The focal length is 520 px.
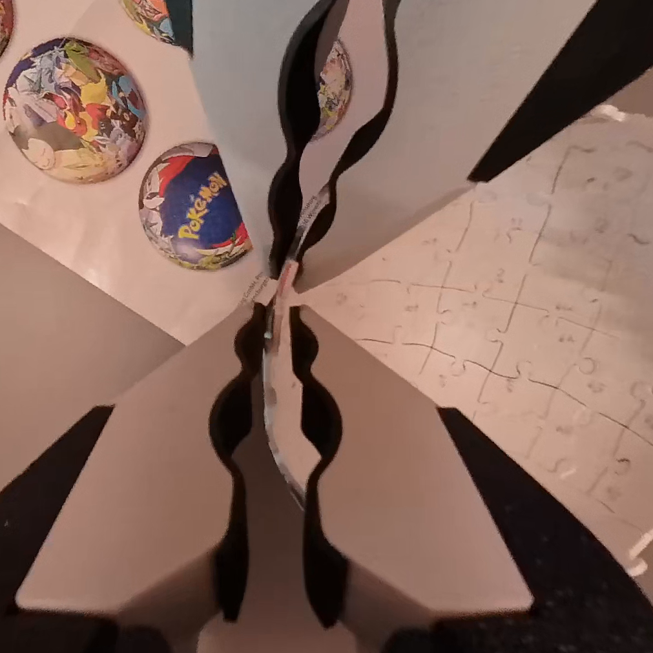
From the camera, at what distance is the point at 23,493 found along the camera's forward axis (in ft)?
0.24

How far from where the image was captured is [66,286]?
0.18m

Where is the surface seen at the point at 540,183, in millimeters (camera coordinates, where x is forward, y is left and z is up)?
(172, -64, 43)

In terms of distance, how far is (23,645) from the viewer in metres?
0.05

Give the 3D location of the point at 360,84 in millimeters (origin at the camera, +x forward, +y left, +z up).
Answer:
(207, -11, 90)

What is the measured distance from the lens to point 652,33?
7.9cm

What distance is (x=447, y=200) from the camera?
0.356 feet

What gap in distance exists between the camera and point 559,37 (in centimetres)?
8.2

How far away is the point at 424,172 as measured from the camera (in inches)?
4.09

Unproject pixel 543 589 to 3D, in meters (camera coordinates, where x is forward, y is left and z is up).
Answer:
(0.067, -0.027, -0.034)

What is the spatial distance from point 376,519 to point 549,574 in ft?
0.07

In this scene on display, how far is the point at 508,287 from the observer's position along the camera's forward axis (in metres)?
0.20

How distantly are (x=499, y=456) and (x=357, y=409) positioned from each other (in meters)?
0.03

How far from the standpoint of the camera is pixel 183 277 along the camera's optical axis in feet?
0.62
